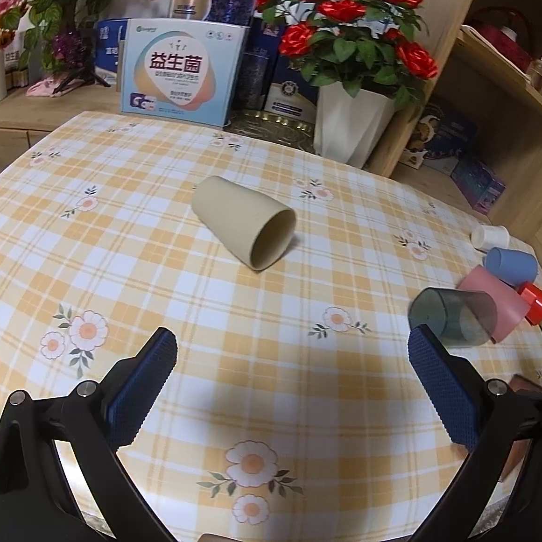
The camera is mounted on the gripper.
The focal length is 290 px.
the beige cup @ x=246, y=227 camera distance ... 25.9 centimeters
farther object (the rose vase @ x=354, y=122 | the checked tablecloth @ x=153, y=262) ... the rose vase
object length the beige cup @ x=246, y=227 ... 12.2 centimeters
